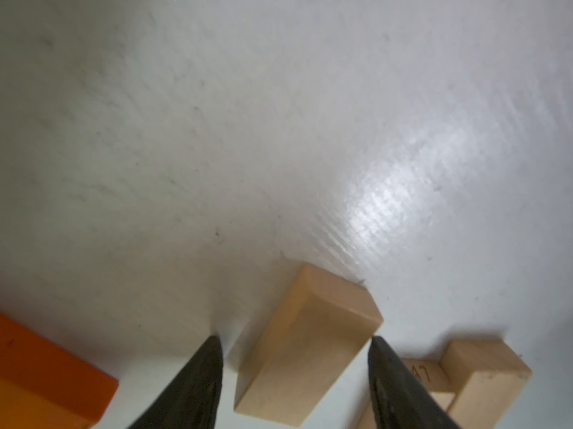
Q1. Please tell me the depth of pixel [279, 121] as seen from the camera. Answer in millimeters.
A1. 65 mm

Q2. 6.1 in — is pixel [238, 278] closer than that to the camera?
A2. Yes

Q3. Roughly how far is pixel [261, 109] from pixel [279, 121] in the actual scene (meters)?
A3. 0.005 m

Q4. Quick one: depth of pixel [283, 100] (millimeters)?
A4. 63 mm

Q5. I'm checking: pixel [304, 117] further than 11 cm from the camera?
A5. No

